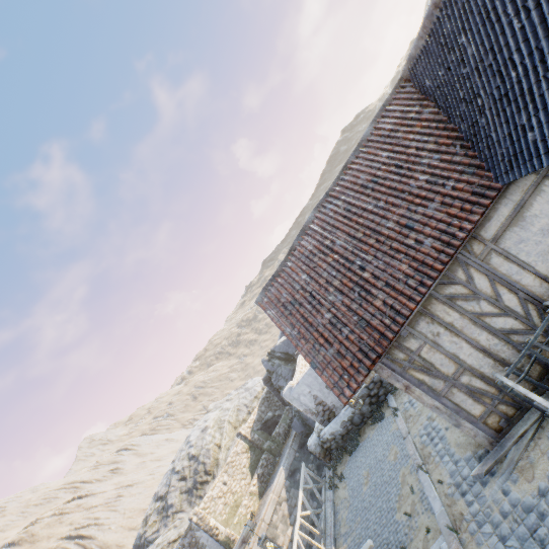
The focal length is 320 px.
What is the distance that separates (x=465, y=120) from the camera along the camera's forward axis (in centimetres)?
672

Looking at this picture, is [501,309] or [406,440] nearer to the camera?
[501,309]

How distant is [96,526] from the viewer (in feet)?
161

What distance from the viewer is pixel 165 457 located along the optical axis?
74092 mm

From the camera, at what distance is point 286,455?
2090 cm

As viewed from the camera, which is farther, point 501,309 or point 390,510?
point 390,510

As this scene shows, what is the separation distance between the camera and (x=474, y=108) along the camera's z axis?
20.7ft

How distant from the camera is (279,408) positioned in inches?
1072

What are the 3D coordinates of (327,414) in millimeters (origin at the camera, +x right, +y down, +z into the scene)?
(2307, 6005, 14018)

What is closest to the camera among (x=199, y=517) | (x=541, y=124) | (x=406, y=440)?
(x=541, y=124)

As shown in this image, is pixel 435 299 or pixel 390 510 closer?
pixel 435 299

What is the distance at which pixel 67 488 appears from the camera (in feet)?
232

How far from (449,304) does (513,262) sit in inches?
56.4

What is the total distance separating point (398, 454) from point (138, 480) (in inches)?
2635

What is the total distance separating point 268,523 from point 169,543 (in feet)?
33.0

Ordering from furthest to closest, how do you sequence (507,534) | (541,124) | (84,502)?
(84,502)
(507,534)
(541,124)

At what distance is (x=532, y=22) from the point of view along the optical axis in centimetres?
431

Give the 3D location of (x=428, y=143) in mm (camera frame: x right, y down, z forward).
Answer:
(3712, -3149, 7671)

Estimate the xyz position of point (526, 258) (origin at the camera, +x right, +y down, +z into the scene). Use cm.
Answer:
(491, -31, 626)

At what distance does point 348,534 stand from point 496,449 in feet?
18.4

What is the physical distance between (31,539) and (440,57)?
76674 mm

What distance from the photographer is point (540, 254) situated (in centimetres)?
622

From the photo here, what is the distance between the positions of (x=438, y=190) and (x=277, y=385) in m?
20.1
